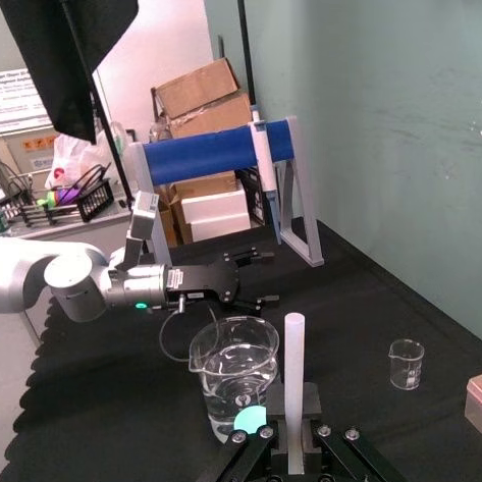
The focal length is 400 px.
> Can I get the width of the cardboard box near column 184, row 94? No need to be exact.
15 cm
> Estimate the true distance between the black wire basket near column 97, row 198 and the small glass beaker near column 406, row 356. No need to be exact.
123 cm
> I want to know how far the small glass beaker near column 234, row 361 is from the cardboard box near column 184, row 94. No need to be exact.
163 cm
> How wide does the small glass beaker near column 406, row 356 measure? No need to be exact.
4 cm
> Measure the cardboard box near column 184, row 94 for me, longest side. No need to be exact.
35 cm
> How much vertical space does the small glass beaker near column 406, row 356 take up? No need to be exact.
5 cm
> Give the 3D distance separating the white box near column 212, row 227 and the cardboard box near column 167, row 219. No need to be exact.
51 cm
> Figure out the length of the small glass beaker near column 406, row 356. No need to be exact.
6 cm
